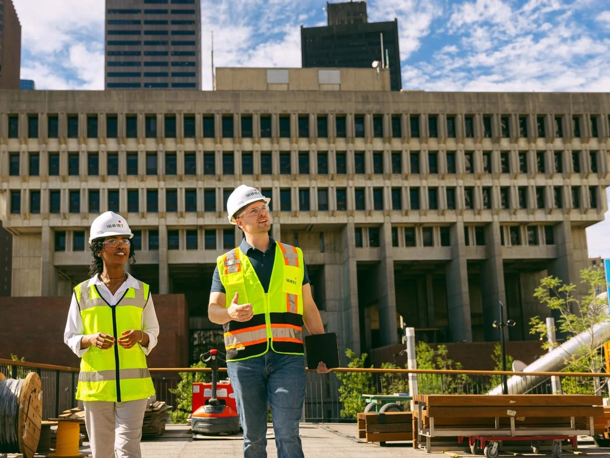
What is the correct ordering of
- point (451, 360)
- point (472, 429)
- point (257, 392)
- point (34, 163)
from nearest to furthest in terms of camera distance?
point (257, 392), point (472, 429), point (451, 360), point (34, 163)

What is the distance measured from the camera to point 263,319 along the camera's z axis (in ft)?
18.0

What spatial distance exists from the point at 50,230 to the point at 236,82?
21024 millimetres

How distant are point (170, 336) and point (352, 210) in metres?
21.8

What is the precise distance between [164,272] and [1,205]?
14334mm

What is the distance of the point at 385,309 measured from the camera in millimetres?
62079

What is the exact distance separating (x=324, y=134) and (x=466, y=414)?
2115 inches

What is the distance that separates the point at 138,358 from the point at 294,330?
1.25 metres

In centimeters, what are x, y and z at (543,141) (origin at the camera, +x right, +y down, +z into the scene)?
(1989, -736, 6534)

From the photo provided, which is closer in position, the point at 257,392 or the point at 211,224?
the point at 257,392

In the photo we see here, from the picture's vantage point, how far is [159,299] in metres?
49.0

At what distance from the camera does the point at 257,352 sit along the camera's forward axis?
17.8 ft

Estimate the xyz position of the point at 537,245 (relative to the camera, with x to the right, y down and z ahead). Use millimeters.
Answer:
(19249, 1342, 64898)

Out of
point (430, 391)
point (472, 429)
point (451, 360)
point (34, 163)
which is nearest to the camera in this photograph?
point (472, 429)

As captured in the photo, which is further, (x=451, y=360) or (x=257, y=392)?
(x=451, y=360)

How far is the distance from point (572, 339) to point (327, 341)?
3942cm

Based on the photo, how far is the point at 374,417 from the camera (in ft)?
44.1

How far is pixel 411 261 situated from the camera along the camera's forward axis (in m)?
64.8

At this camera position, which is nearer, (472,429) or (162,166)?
(472,429)

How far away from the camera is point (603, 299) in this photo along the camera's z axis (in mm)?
40759

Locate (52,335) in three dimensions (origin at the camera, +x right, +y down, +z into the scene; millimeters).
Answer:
(-15777, 6682, 47061)

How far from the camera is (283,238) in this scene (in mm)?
63158

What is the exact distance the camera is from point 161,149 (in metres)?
61.7
